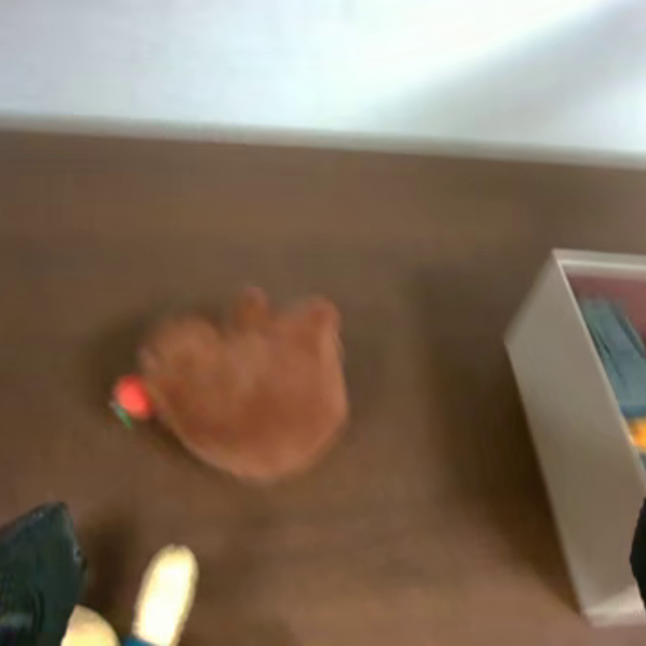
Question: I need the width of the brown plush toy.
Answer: approximately 11.1 centimeters

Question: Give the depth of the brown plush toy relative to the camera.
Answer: approximately 29.6 centimeters

